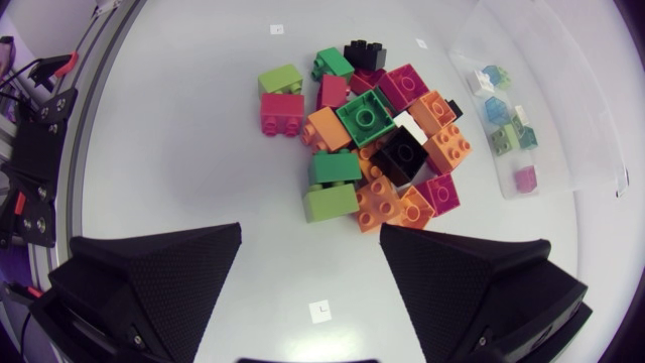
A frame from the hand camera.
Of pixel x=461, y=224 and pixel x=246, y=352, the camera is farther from pixel x=461, y=224.
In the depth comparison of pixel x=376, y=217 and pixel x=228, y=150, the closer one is pixel x=376, y=217.
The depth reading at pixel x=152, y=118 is 0.173 m.
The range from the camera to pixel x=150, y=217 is 0.150 m.
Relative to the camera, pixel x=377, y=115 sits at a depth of 0.165 m.
